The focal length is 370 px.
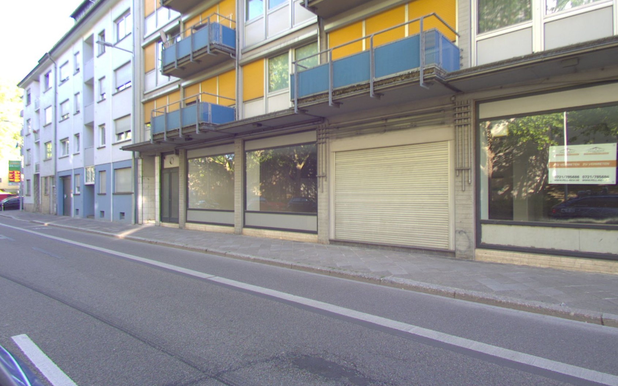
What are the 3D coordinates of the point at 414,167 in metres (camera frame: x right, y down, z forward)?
(2.54, -0.60, 8.79)

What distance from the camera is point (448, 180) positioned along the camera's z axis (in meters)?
8.22

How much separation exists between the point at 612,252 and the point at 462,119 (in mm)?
3574

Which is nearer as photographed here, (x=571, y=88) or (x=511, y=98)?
(x=571, y=88)

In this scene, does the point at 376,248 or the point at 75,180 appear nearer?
the point at 376,248

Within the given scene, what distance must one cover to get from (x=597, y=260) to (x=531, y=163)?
622 centimetres

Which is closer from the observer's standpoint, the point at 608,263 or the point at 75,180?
the point at 608,263

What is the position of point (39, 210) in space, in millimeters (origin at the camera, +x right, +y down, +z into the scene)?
(-25241, 1587, 34407)

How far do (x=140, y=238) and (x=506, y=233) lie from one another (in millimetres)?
12046

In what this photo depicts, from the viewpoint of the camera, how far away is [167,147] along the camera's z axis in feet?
53.8

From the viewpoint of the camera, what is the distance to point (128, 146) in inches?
681

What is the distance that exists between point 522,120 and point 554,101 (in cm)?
80

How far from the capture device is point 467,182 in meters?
7.87

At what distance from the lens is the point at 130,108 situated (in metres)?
19.3

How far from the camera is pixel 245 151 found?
1316 centimetres

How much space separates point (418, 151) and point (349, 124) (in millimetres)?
2084

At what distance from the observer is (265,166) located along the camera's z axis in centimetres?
1922

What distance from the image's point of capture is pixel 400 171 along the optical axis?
9.04m

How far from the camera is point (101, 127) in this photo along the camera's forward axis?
22633 mm

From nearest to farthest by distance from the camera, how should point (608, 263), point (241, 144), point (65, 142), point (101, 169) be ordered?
point (608, 263)
point (241, 144)
point (101, 169)
point (65, 142)

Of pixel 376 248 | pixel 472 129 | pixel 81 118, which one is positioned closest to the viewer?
pixel 472 129

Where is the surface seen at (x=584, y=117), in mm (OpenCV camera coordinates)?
(5561, -1491, 7353)

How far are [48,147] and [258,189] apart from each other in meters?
28.0
